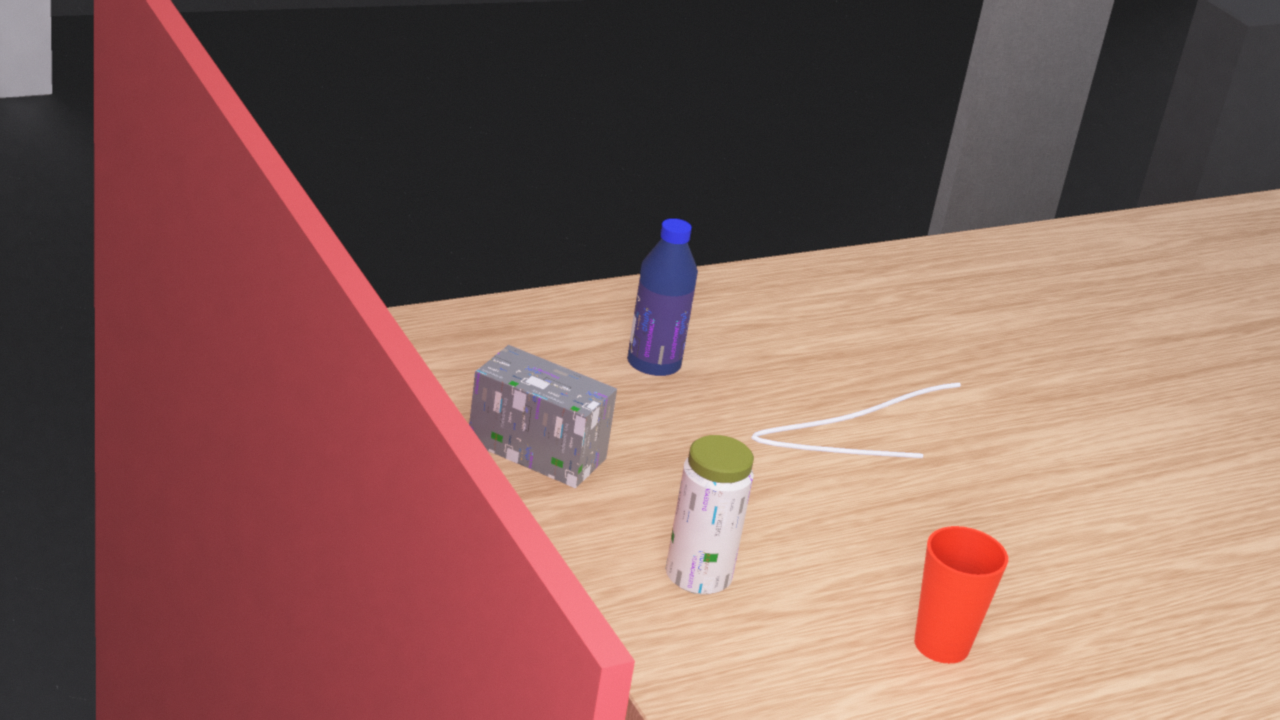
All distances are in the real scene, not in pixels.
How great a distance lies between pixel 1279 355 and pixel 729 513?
898 millimetres

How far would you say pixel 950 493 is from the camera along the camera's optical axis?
209.3 cm

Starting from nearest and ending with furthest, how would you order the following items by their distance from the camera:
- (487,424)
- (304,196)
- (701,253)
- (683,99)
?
(304,196), (487,424), (701,253), (683,99)

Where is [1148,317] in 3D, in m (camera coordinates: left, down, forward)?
(-0.604, -0.050, 2.464)

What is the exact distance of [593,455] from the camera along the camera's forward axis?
2023 mm

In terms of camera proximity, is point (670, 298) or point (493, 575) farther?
point (670, 298)

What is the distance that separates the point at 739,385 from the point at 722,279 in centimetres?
22.4

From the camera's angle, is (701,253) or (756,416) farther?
(701,253)

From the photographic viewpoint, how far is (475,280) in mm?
4021

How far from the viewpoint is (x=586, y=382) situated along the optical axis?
2.017 m

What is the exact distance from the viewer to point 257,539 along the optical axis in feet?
5.499

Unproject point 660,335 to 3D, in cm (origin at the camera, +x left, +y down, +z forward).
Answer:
(-2.2, -2.6, 217.8)

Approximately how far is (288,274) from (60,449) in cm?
200.9

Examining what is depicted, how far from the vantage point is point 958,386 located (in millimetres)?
2267

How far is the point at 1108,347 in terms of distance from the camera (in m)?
2.389

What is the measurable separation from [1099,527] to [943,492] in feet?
0.520

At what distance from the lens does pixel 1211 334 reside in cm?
244.9
